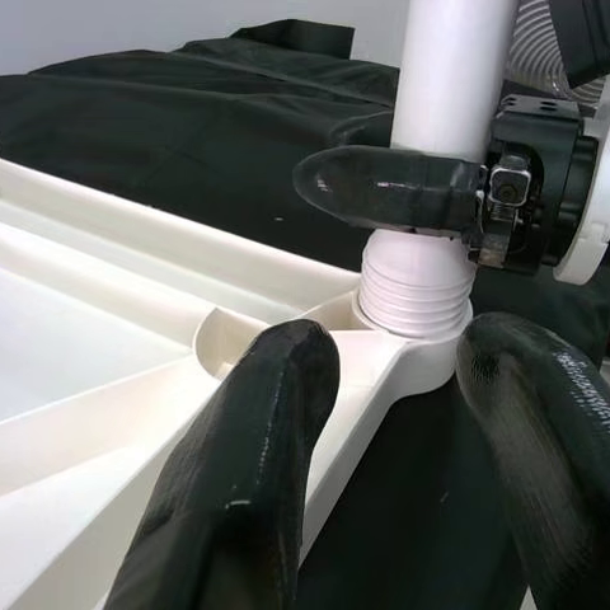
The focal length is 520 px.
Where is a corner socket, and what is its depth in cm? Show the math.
Location: (414, 299)
Edge pixels: (361, 279), (469, 292)
Size in the image = √((469 − 361)² + (292 − 279)²) = 109 px
True size ≈ 4.6 cm
Depth = focal length × true size ÷ size in the image = 520 × 4.6 ÷ 109 = 21.9 cm
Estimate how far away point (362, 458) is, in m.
0.210
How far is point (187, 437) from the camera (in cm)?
6.7
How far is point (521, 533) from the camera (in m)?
0.073
